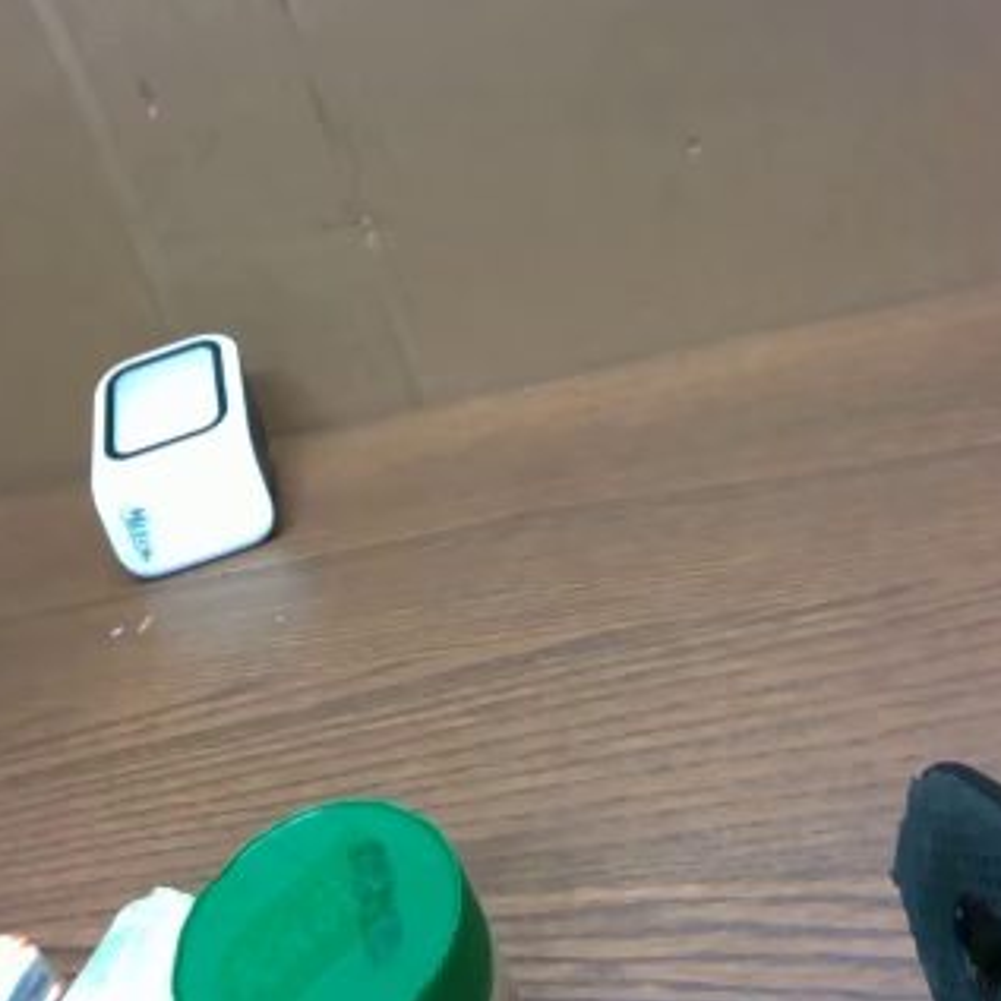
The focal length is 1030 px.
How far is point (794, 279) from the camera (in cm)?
58.7
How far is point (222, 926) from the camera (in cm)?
22.6
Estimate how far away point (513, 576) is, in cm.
46.1
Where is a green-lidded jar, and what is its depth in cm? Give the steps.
Pixel: (336, 923)
Opposite edges: (197, 904), (478, 904)
Apparent size = 478 - 197 = 281 px
Real size ≈ 6.5 cm
Distance = focal length * real size / apparent size = 1030 * 6.5 / 281 = 23.8 cm
